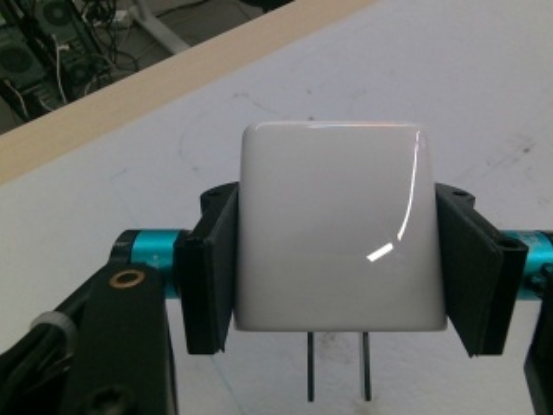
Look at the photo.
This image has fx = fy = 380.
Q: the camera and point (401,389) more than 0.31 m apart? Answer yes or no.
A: no
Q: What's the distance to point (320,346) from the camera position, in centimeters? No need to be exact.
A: about 19 cm
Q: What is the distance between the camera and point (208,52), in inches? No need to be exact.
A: about 15 in
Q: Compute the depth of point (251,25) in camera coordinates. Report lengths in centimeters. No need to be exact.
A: about 39 cm
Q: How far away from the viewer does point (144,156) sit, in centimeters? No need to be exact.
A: about 28 cm
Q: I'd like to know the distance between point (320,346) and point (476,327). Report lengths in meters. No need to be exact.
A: about 0.13 m
